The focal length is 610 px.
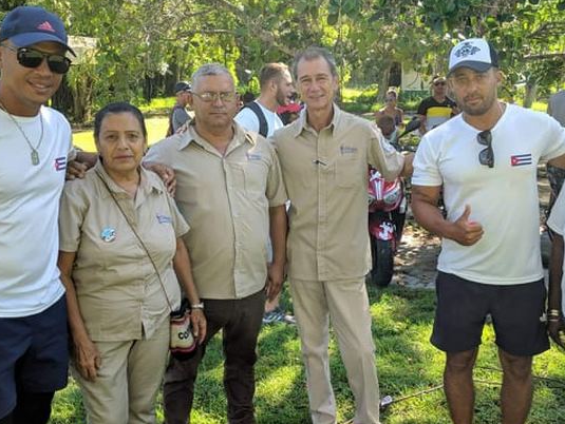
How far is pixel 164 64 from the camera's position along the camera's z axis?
31.3 ft

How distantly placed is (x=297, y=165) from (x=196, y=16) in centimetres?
520

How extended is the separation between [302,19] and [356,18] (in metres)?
0.79

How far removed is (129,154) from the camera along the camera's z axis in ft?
8.49

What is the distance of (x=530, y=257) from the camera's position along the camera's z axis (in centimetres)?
270

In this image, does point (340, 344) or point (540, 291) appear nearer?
point (540, 291)

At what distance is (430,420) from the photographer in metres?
3.54

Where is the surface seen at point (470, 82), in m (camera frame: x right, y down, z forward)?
(0.83, -0.57, 2.66)

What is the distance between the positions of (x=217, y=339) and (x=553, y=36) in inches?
221

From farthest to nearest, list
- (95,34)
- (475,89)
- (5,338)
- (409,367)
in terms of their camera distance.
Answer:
(95,34), (409,367), (475,89), (5,338)

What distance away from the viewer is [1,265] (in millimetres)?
2217

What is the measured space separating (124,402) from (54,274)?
2.16 ft

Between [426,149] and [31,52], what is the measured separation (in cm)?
168

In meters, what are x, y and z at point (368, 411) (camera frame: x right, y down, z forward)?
(0.46, 1.07, 3.21)

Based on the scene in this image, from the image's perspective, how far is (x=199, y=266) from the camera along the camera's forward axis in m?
3.02

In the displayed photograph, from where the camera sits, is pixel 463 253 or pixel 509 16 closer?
pixel 463 253

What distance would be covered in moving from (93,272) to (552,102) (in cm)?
682

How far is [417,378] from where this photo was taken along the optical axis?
4.04 metres

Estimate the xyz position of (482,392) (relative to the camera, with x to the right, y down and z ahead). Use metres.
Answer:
(1.28, 1.16, 3.82)

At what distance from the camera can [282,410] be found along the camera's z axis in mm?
3736

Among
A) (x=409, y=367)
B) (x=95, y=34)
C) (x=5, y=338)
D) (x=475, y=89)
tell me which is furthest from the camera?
(x=95, y=34)

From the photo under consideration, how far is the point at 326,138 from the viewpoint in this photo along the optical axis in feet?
10.2

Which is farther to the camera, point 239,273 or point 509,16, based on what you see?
point 509,16
